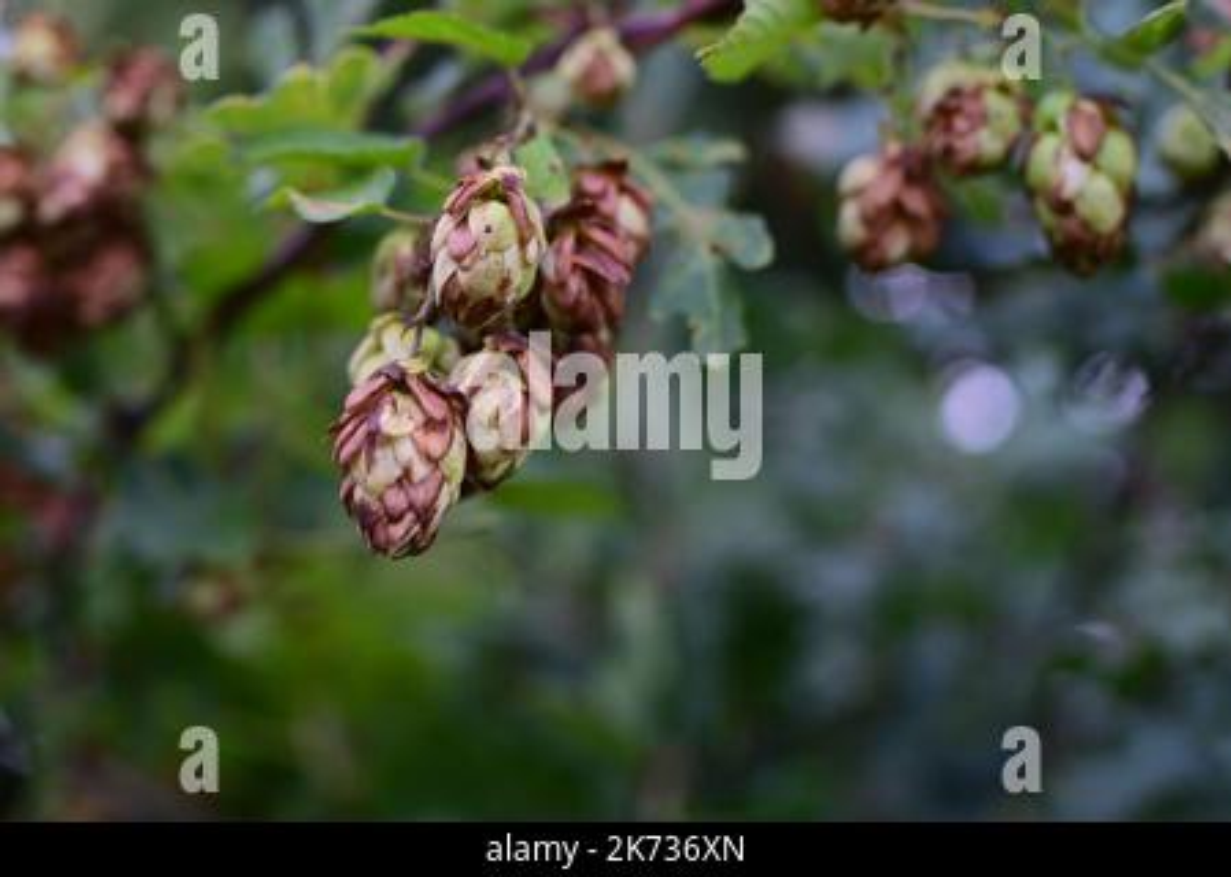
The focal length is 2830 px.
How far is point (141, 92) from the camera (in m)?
0.66
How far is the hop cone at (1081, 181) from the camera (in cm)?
52.9
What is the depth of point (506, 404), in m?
0.48
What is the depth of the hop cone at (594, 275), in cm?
50.5
